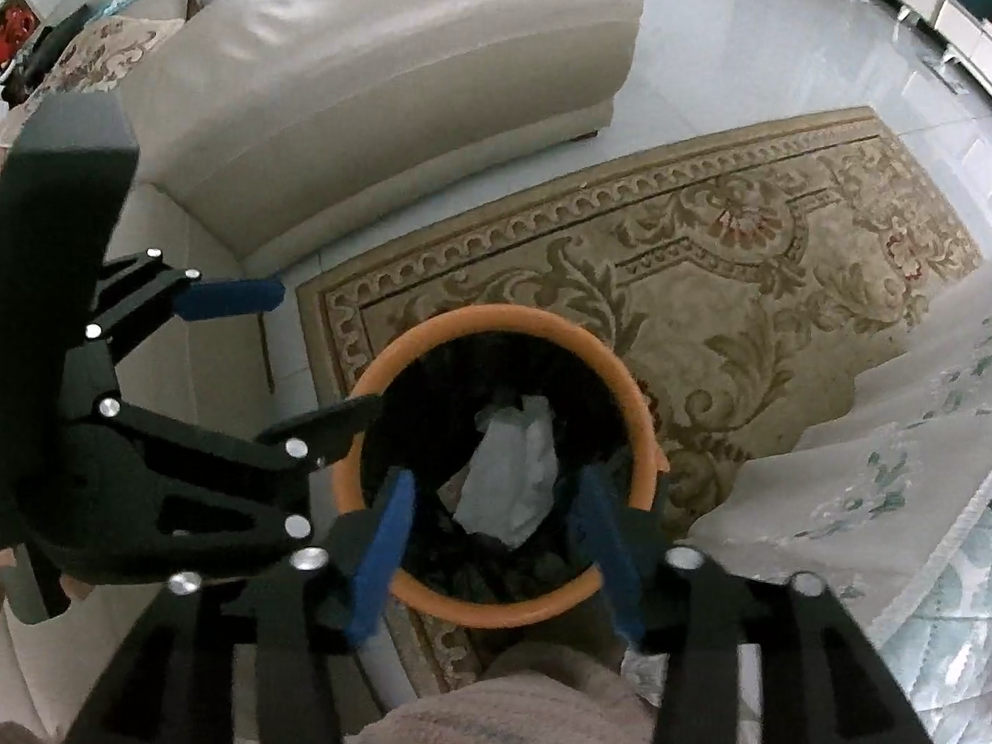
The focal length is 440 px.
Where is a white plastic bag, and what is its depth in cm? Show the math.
Location: (506, 493)
Endpoints: (472, 458), (555, 479)
Size in pixels = √((555 − 472)² + (479 − 458)²) = 86 px
Physical size ≈ 9.5 cm
Depth = focal length × physical size ÷ size in pixels = 440 × 9.5 ÷ 86 = 48.6 cm
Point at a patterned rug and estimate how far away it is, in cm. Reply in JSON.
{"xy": [758, 265], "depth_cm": 61.8}
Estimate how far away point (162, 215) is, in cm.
41.1
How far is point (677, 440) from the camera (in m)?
0.553
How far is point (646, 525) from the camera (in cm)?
9.1
